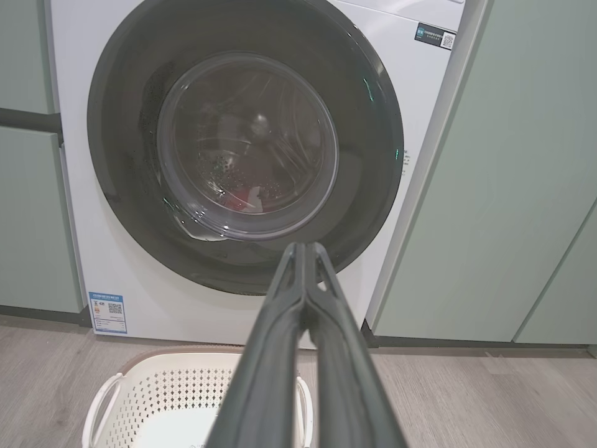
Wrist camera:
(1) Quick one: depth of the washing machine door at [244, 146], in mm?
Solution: About 554 millimetres.
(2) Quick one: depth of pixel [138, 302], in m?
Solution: The depth is 0.677 metres.
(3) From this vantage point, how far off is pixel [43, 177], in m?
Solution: Somewhere near 0.545 metres.
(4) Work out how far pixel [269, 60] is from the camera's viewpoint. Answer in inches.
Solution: I'd say 18.7 inches.
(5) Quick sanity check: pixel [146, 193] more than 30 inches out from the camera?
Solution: No
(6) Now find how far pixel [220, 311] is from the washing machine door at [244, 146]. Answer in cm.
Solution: roughly 37.1 centimetres
